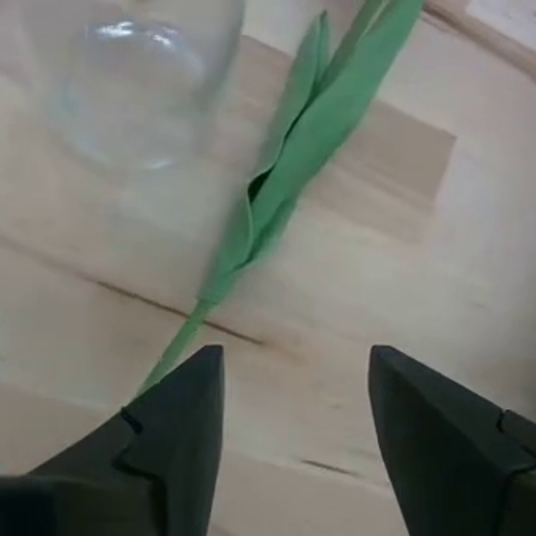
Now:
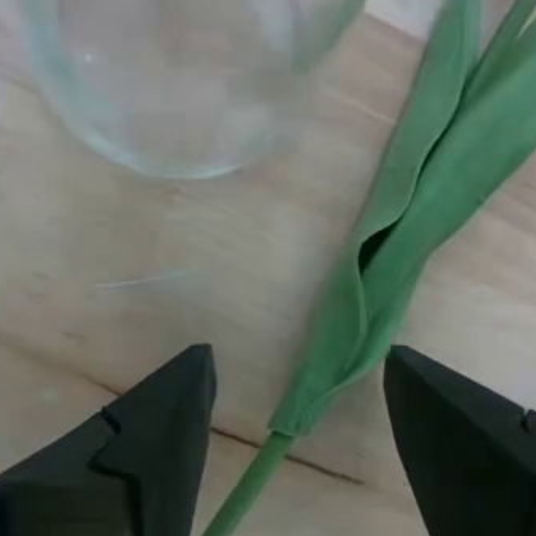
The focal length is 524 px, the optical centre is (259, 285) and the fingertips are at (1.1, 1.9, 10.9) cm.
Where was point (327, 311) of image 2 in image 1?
[231, 227]
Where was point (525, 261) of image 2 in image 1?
[363, 199]
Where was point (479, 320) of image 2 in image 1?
[333, 237]
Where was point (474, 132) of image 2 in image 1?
[320, 110]
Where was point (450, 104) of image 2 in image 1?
[308, 97]
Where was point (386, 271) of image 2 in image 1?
[267, 199]
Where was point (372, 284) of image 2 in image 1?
[257, 207]
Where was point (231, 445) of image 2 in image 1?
[169, 315]
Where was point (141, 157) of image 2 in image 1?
[106, 152]
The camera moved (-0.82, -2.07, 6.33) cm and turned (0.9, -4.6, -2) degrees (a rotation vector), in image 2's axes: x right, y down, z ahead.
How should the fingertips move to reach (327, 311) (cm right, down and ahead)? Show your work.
In image 1: (231, 227)
Lens distortion: small
With the camera's turn undone = (231, 227) rotated by (-0.9, 4.6, 2) degrees = (275, 235)
Parallax in y = 235 - 311 = -76 px
Pixels from centre = 235 - 285 = -50 px
Depth = (focal length * move down - pixels from centre * move ahead) / parallax = (524 * (-2.07) - (-50) * 6.33) / (-76) = (-1084.68 - (-316.5)) / (-76) = -768.18 / (-76) = 10.1 cm
Right of the camera = (x - centre x) * depth / focal length = (327 - 259) * 10.1 / 524 = 1.3 cm
Down from the camera = (y - centre y) * depth / focal length = (311 - 285) * 10.1 / 524 = 0.5 cm
Offset = (right, down, depth) - fingertips = (1.3, 0.5, 10.1) - (1.1, 1.9, 10.9) = (0.2, -1.4, -0.8) cm
Is that point where the fingertips would close? maybe
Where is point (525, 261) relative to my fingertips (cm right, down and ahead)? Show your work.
In image 1: (363, 199)
Lens distortion: small
With the camera's turn undone = (363, 199) rotated by (-0.9, 4.6, 2) degrees = (410, 210)
Parallax in x = 410 - 525 = -115 px
Pixels from centre = 410 - 259 = 151 px
Depth = (focal length * move right - pixels from centre * move ahead) / parallax = (524 * (-0.82) - 151 * 6.33) / (-115) = (-429.68 - 955.83) / (-115) = -1385.51 / (-115) = 12.0 cm
Right of the camera = (x - centre x) * depth / focal length = (525 - 259) * 12.0 / 524 = 6.1 cm
Down from the camera = (y - centre y) * depth / focal length = (261 - 285) * 12.0 / 524 = -0.5 cm
Offset = (right, down, depth) - fingertips = (6.1, -0.5, 12.0) - (1.1, 1.9, 10.9) = (5.0, -2.4, 1.1) cm
Is that point where the fingertips would close? no
